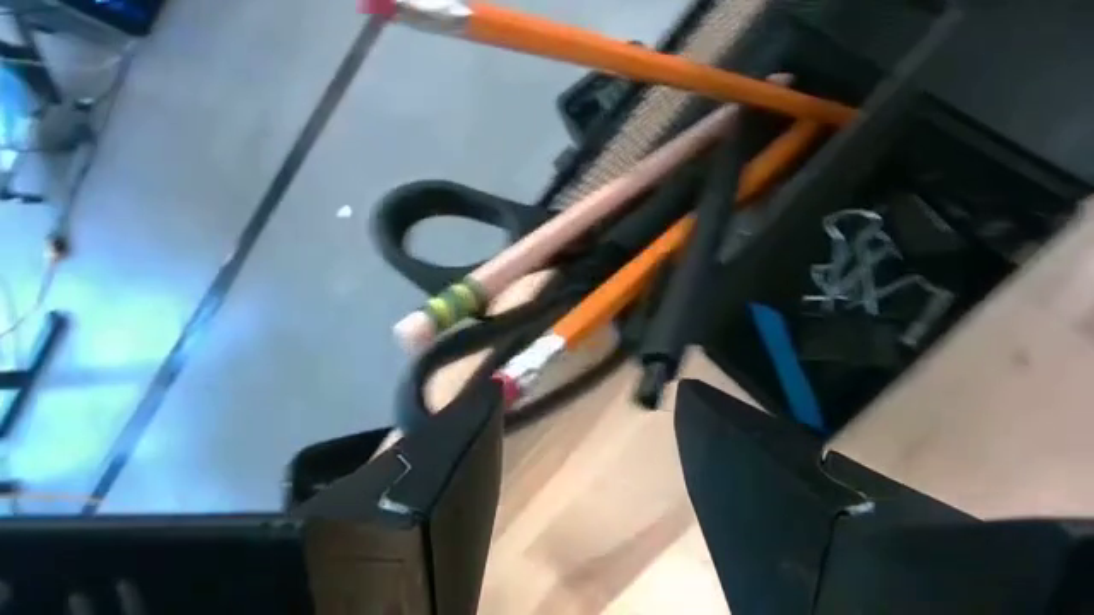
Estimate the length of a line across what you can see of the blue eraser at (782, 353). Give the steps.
True span ≈ 5.2 cm
Endpoints: (762, 304), (813, 428)
Span in pixels = √((813 - 762)² + (428 - 304)²) = 134 px
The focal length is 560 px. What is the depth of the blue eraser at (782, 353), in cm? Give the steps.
Distance from the camera = focal length · true span / span in pixels = 560 · 5.2 / 134 = 21.7 cm
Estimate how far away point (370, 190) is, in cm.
149.5
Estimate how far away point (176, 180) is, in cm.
193.9
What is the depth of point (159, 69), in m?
2.04
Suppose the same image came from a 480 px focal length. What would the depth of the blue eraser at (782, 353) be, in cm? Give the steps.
Distance from the camera = focal length · true span / span in pixels = 480 · 5.2 / 134 = 18.6 cm
